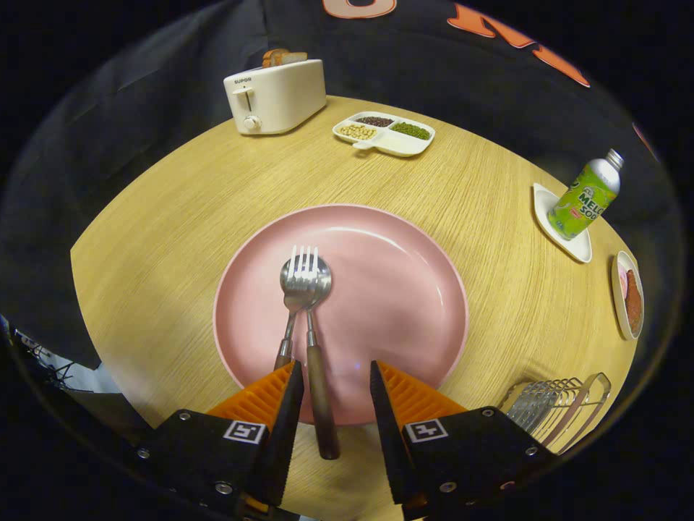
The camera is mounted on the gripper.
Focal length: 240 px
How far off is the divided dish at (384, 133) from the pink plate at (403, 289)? The real-world distance between the pink plate at (403, 289) and the divided dish at (384, 133) is approximately 29.1 centimeters.
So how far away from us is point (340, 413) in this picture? From the viewpoint of this photo, point (340, 413) is 13.2 centimeters away.
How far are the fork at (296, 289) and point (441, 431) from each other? Going straight from the fork at (296, 289) to point (441, 431) covers 15.7 centimeters.
